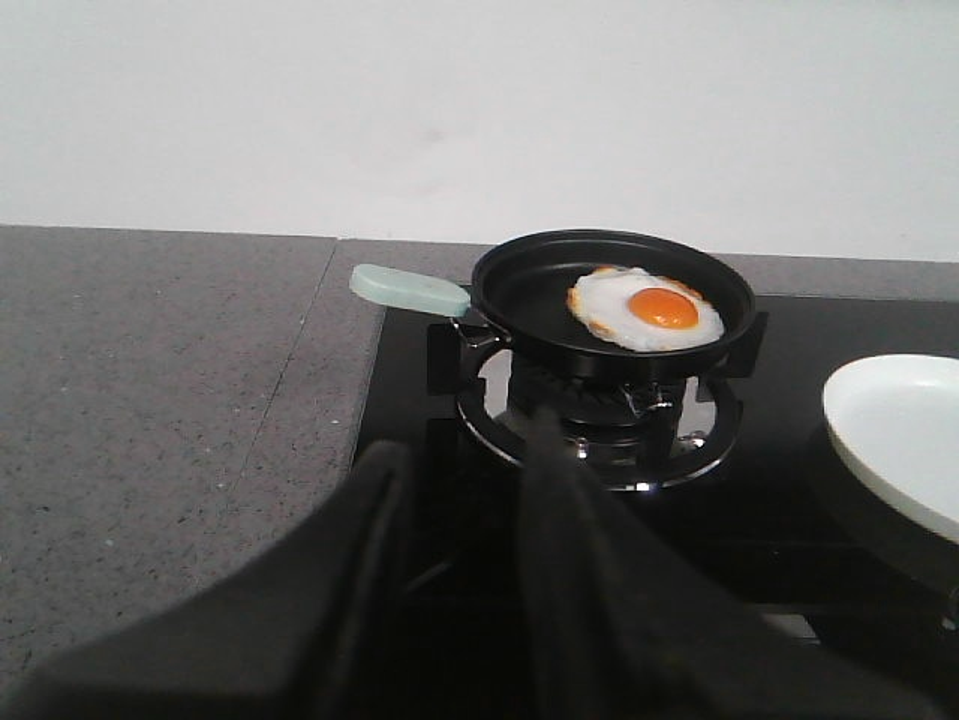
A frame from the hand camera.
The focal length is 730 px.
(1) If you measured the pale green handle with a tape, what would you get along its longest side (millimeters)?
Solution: 63 millimeters
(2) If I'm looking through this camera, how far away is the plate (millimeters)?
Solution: 479 millimeters
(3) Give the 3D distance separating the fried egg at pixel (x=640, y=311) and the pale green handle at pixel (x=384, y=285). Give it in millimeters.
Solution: 158 millimeters
